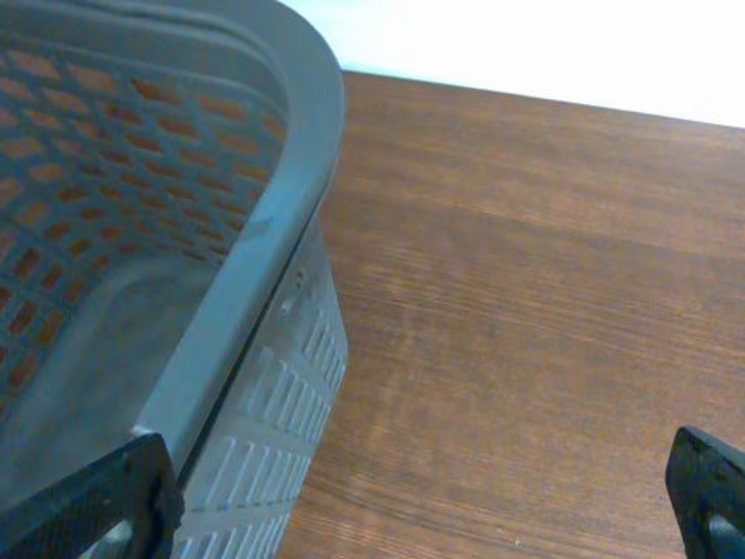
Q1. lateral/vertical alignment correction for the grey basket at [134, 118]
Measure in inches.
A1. 6.1 inches to the left and 1.3 inches up

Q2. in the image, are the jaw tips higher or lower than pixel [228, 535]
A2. higher

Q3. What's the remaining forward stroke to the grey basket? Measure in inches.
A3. 8.2 inches

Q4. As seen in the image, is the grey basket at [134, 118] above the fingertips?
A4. yes

